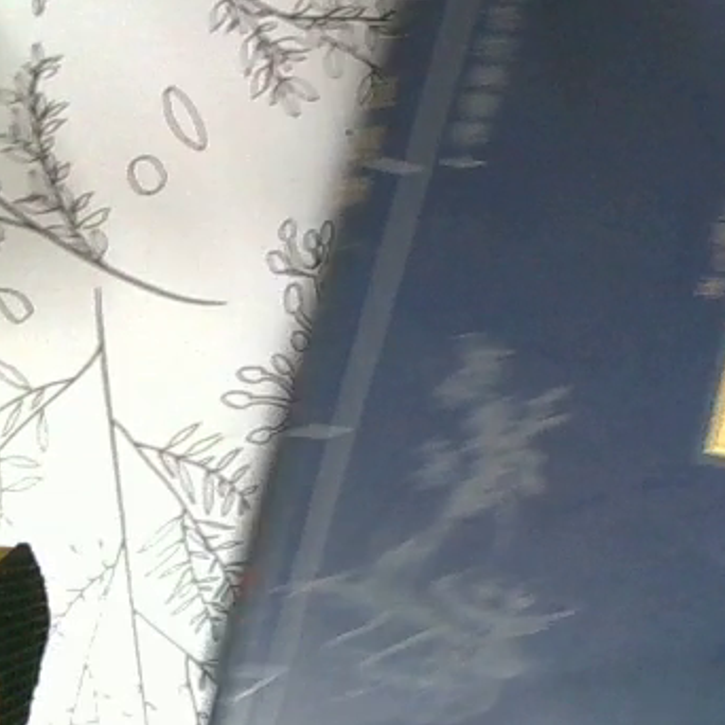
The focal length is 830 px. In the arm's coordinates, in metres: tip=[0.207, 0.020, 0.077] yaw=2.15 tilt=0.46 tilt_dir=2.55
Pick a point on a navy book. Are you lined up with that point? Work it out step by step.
Navy book: pixel (626, 388)
Going straight down, the gripper lands at: (240, 379)
Error right in the image ≈ 0.072 m
Error up in the image ≈ -0.008 m
Image right, in the arm's axes = (cos(yaw), sin(yaw)) = (cos(2.15), sin(2.15)) = (-0.547, 0.837)
Image up, in the arm's axes = (-sin(yaw), cos(yaw)) = (-0.837, -0.547)
Move = error right * image right + error up * image up = 0.072 * (-0.547, 0.837) + (-0.008) * (-0.837, -0.547) = (-0.033, 0.065) m
New position = tip + move = (0.207, 0.020) + (-0.033, 0.065) = (0.174, 0.085) m
Distance to move = sqrt((-0.033)^2 + 0.065^2) = 0.073 m
Lined up (within 0.02 m)? 0.073 >= 0.02, so no
